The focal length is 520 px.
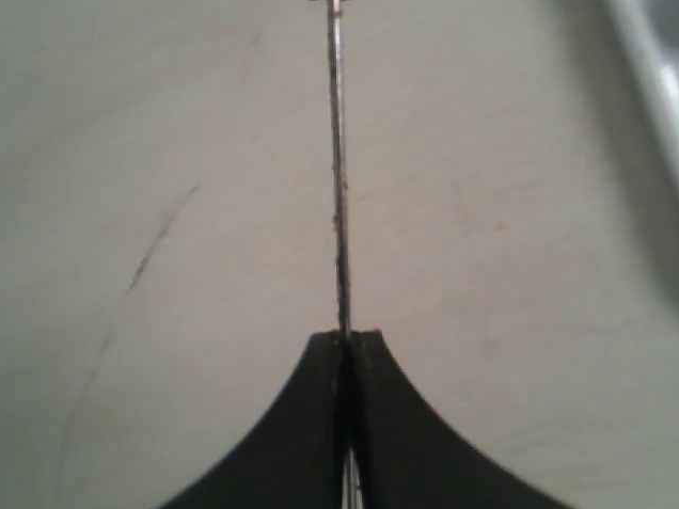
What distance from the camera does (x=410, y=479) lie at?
0.065 m

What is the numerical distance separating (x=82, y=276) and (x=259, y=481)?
219 mm

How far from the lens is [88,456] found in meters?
0.275

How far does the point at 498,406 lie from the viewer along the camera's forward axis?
210mm

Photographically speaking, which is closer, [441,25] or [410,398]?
[410,398]

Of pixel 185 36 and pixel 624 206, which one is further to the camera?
pixel 185 36

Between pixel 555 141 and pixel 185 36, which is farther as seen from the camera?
pixel 185 36

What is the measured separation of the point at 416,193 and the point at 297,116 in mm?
57

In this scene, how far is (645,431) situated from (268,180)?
17.1cm

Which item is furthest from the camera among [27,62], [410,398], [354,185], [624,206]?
[27,62]

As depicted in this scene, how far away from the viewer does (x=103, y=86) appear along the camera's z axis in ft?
0.753

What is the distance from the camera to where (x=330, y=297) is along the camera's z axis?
0.723ft

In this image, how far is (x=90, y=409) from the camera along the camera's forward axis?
0.880 ft

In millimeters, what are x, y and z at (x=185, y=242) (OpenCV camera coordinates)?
(-69, -5, 234)

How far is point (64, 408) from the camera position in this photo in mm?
272

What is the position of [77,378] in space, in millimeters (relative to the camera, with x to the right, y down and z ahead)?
(-130, 61, 266)

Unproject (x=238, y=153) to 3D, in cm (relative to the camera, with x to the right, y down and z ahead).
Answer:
(-4.2, -4.3, 21.9)

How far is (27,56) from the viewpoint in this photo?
0.237 m

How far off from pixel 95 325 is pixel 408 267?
6.12 inches

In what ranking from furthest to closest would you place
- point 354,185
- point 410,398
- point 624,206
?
point 354,185, point 624,206, point 410,398

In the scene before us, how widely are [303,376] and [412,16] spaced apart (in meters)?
0.148

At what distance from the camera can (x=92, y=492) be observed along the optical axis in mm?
279

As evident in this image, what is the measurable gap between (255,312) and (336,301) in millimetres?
38
